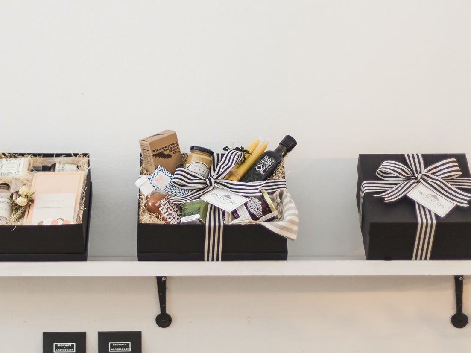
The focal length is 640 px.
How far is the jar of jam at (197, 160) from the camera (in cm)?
185.7
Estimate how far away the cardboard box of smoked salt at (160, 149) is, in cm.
185.3
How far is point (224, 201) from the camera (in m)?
1.764
